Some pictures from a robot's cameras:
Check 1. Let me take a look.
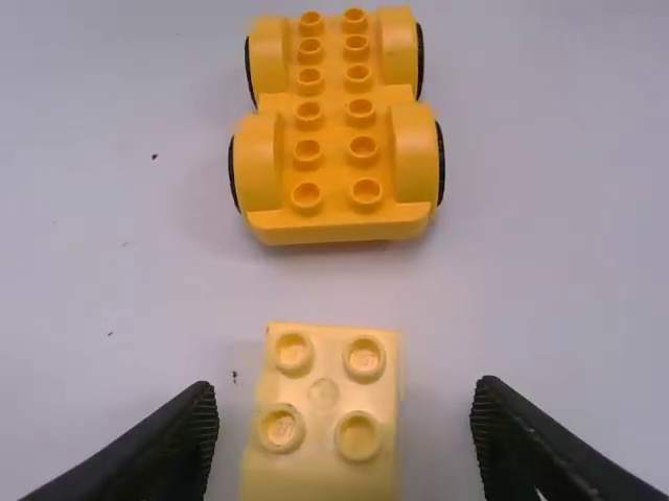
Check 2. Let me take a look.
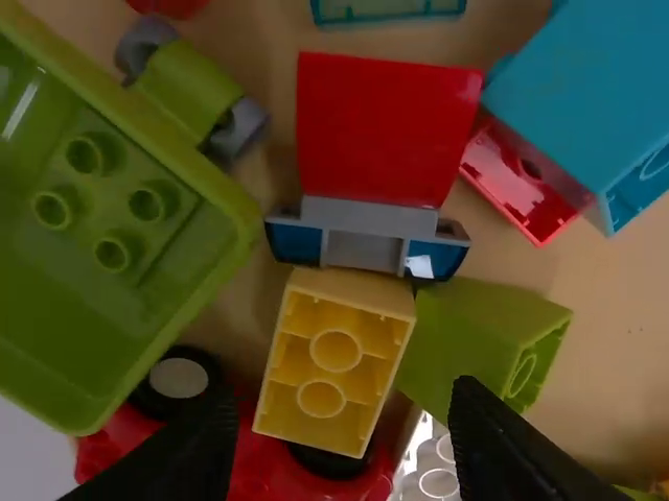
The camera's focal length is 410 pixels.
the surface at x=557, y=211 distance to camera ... 9.9 cm
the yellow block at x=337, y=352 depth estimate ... 10.1 cm
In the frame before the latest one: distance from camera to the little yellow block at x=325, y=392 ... 8.7 cm
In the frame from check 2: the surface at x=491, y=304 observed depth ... 10.7 cm
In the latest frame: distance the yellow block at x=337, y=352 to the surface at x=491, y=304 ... 4.3 cm
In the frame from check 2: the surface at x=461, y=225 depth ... 11.2 cm
